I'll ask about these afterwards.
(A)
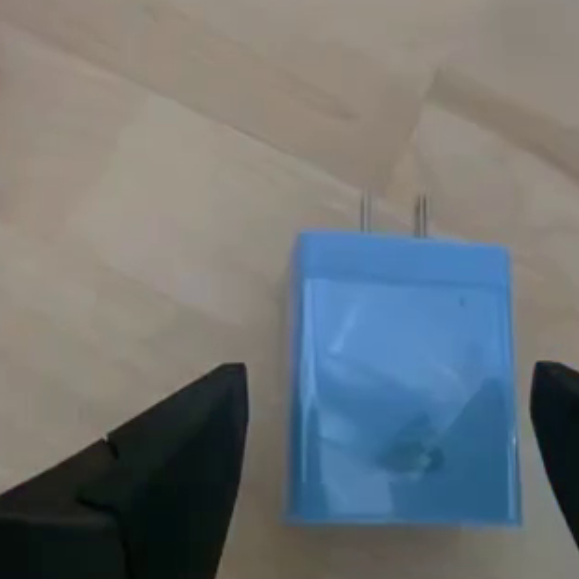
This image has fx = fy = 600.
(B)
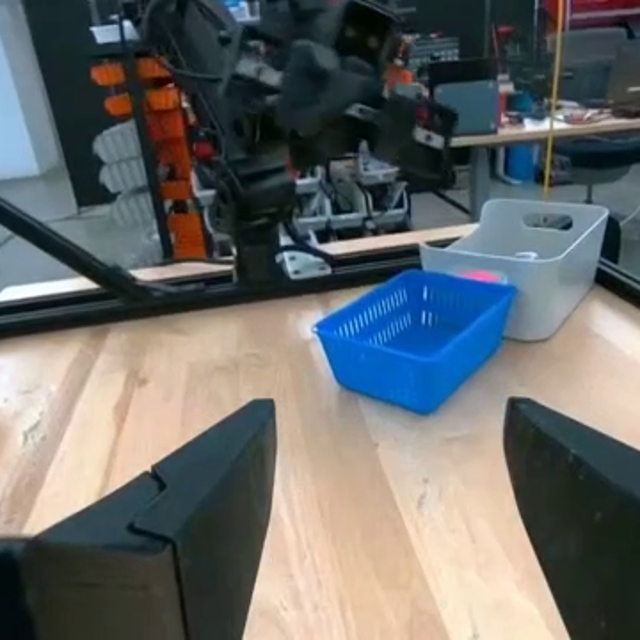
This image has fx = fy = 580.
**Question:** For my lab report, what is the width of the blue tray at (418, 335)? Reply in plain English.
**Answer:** For the blue tray at (418, 335), the width is 17.1 cm.

